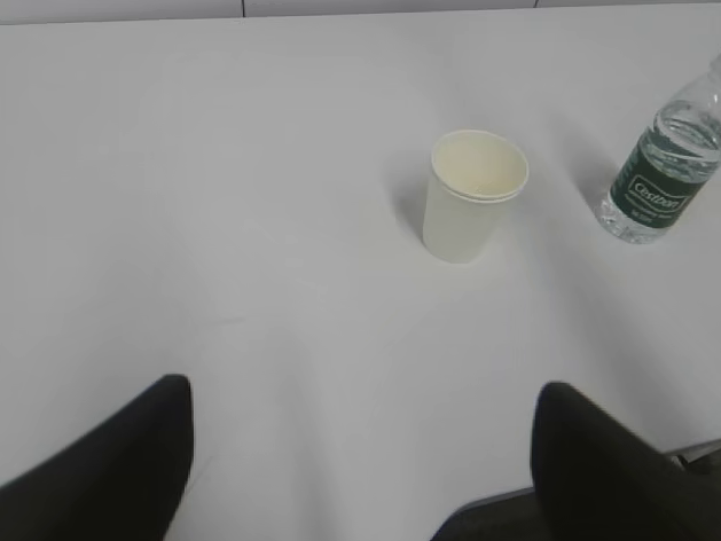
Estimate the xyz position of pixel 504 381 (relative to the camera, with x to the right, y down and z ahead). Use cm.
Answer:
(10.0, 7.6, 39.3)

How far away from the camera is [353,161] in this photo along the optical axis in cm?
52.2

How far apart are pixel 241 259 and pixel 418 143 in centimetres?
21.8

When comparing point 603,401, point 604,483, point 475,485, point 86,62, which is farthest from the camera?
point 86,62

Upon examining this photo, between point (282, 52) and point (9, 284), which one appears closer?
point (9, 284)

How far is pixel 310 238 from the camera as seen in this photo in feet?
1.50

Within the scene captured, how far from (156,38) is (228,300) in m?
0.37

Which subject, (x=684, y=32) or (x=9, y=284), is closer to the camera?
(x=9, y=284)

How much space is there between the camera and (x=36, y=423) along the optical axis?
34.6 cm

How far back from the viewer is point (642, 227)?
46.9cm

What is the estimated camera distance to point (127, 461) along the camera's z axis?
8.5cm

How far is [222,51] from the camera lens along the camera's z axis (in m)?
0.62

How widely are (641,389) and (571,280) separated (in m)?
0.10

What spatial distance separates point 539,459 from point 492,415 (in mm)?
280

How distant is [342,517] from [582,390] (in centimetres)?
18.6

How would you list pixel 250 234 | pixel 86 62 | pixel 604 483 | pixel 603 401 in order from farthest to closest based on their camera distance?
pixel 86 62 → pixel 250 234 → pixel 603 401 → pixel 604 483

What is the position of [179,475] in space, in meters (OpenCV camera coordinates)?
(-0.032, 0.037, 0.103)

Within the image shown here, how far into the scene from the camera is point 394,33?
2.204 feet

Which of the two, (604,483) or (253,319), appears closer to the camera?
(604,483)

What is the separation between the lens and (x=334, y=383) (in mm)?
379

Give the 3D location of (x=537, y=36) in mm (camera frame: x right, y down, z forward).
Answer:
(219, -291, 698)

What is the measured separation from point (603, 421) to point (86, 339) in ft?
1.21

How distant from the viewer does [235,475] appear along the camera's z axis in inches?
13.30
